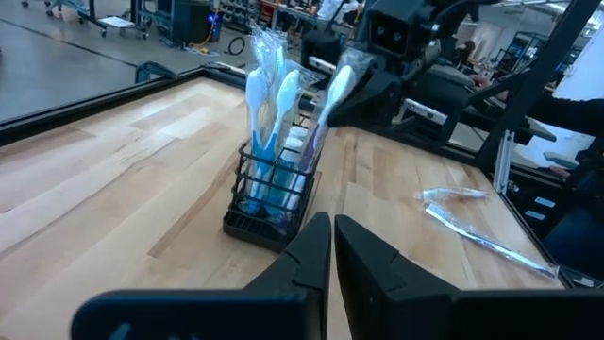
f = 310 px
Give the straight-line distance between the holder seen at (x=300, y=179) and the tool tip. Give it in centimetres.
18.5 cm
